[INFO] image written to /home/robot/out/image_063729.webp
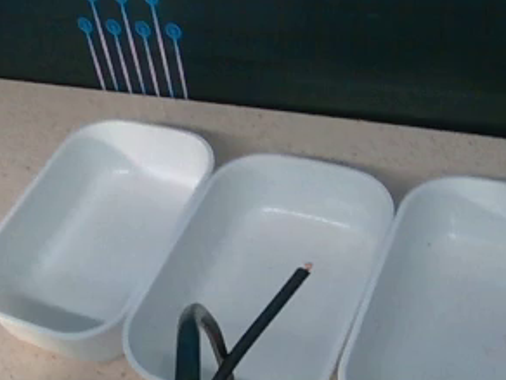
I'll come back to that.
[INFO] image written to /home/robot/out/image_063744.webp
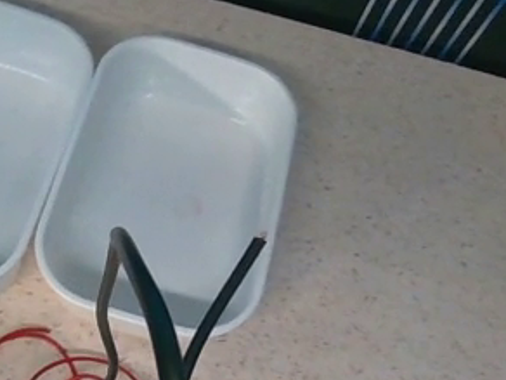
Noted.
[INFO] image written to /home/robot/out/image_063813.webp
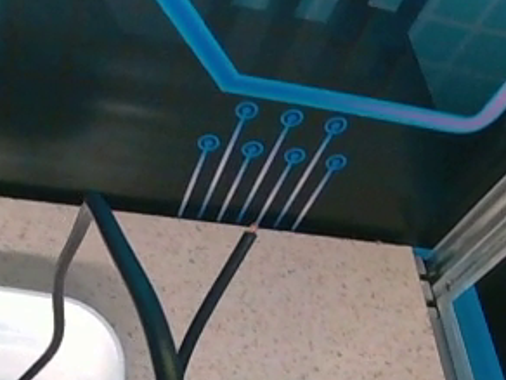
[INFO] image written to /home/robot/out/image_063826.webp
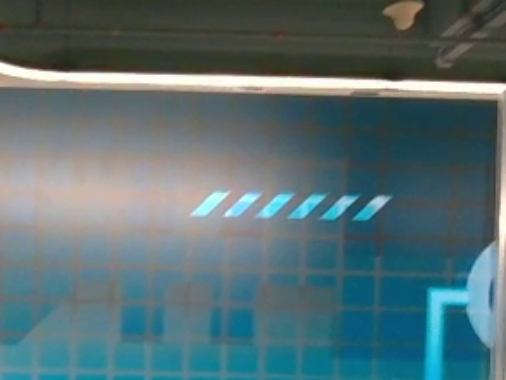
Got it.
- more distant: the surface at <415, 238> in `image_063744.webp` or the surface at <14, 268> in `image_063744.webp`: surface at <415, 238> in `image_063744.webp`
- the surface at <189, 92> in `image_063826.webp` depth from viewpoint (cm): 68.1
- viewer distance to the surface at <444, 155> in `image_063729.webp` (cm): 69.3
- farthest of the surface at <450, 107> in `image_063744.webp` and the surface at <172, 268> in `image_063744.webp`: surface at <450, 107> in `image_063744.webp`
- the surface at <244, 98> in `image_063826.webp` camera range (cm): 68.7
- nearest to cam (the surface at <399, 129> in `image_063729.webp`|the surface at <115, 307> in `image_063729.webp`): surface at <115, 307> in `image_063729.webp`
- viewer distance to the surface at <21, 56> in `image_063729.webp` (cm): 84.7
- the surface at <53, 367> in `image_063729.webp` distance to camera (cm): 56.7
